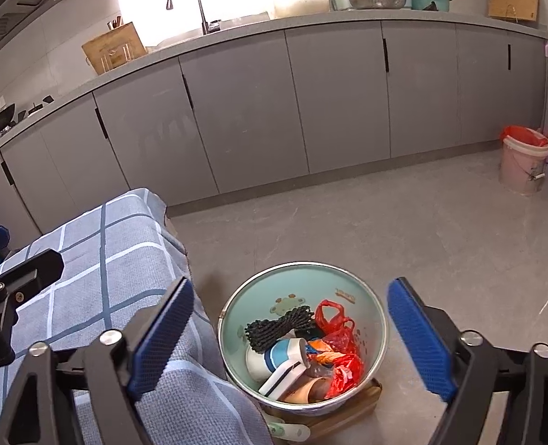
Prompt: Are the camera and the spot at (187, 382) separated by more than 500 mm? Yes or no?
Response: no

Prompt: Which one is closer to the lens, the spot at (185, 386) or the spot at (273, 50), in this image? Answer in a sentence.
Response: Of the spot at (185, 386) and the spot at (273, 50), the one in front from the camera's view is the spot at (185, 386).

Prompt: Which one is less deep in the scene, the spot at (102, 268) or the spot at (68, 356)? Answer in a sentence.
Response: In the depth comparison of the spot at (102, 268) and the spot at (68, 356), the closer one is the spot at (68, 356).

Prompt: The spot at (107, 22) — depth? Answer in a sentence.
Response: The spot at (107, 22) sits 1105 mm from the camera.

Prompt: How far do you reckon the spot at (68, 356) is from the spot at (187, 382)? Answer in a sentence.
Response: The Euclidean distance from the spot at (68, 356) to the spot at (187, 382) measures 164 mm.

